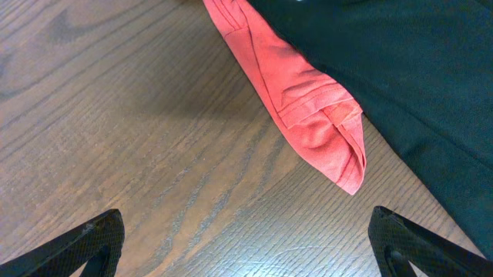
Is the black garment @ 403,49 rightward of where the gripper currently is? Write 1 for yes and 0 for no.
1

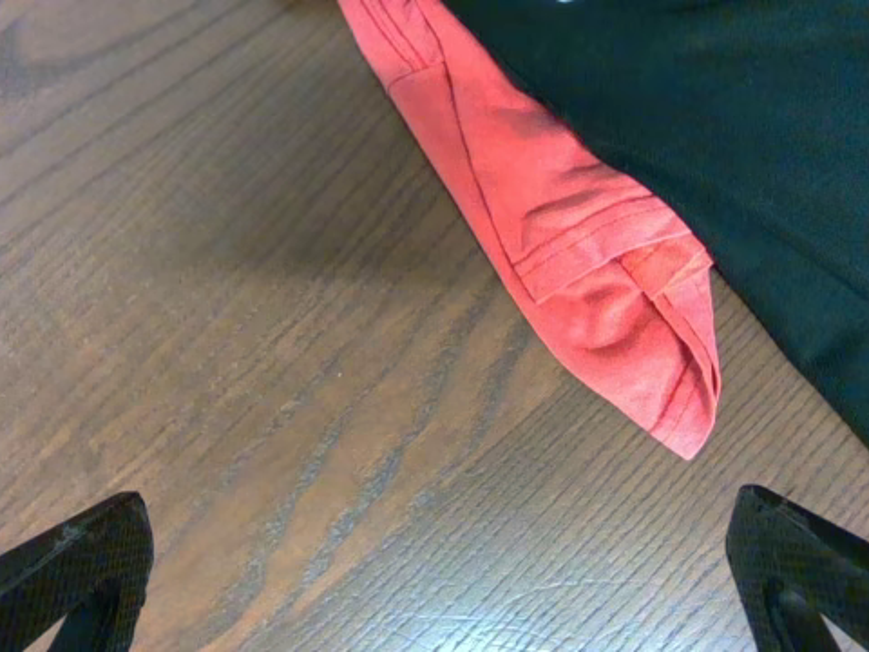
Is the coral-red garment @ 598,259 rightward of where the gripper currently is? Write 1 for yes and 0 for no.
1

